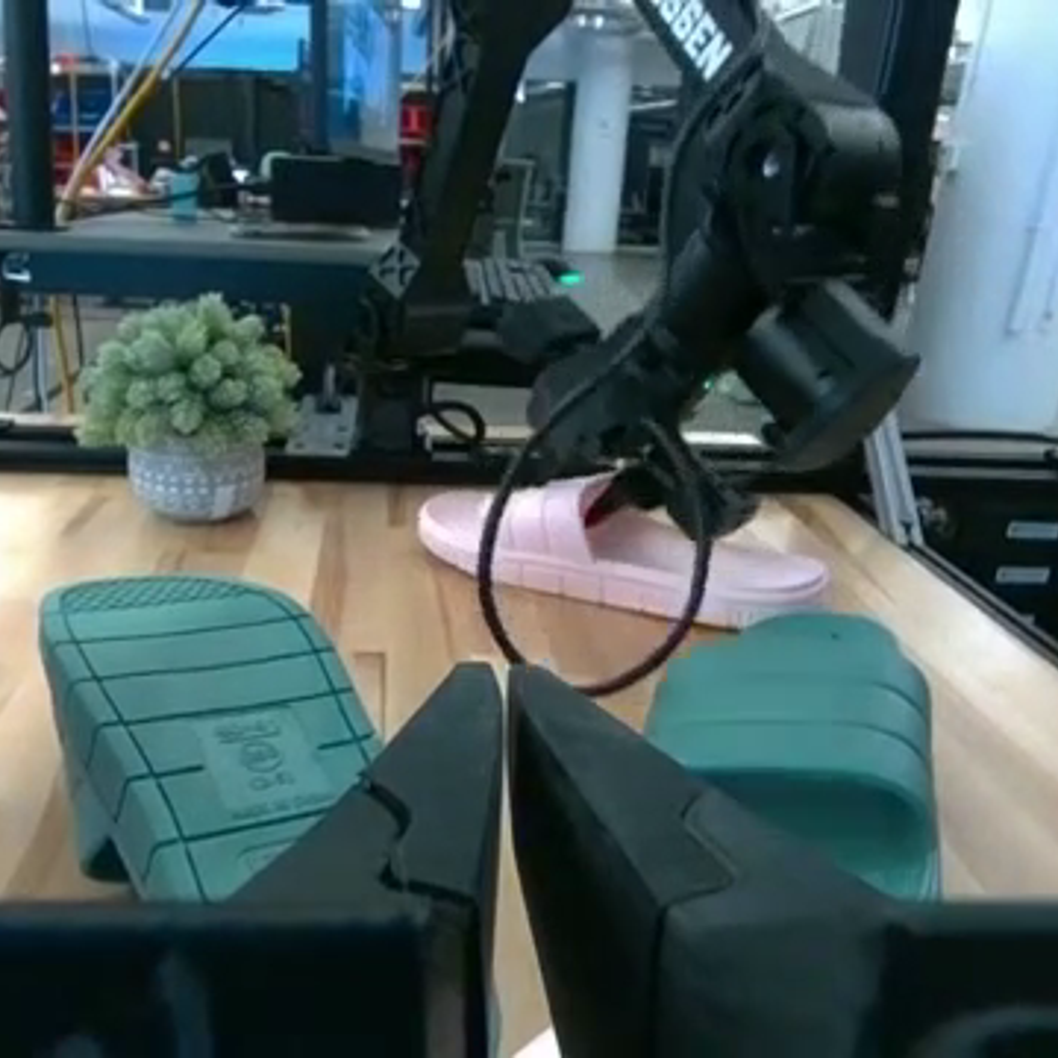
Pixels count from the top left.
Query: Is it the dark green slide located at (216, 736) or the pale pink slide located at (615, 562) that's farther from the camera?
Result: The pale pink slide is farther.
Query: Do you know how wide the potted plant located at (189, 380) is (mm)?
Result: About 119 millimeters, judging by the image.
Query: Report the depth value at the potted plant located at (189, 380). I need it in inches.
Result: The potted plant located at (189, 380) sits about 23.7 inches away.
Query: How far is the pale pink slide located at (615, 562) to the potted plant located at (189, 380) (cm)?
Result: I'd say 28.8 centimeters.
